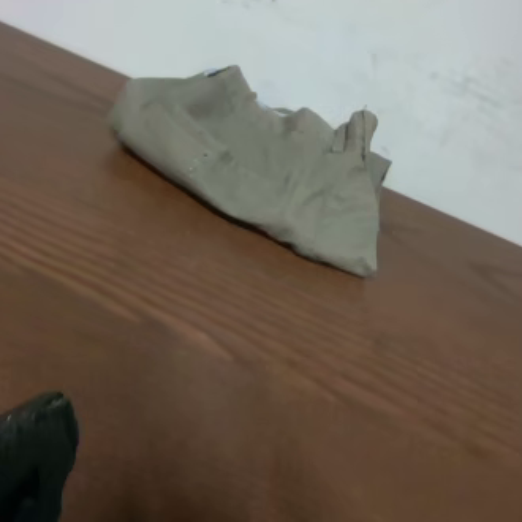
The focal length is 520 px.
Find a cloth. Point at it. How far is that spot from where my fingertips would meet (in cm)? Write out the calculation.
Where the fingertips would meet: at (314, 420), depth ≈ 9.5 cm
Cloth: at (287, 171), depth ≈ 46.3 cm
Ahead = object depth - fingertip depth = 46.3 - 9.5 = 36.8 cm
Right of the fingertips ≈ -2.9 cm
Down from the fingertips ≈ -9.4 cm
Straight-line distance = sqrt(ahead^2 + right^2 + down^2) = sqrt(36.8^2 + (-2.9)^2 + (-9.4)^2) = 38.1 cm
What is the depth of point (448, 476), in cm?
31.3
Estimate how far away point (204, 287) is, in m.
0.370
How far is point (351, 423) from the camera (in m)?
0.320
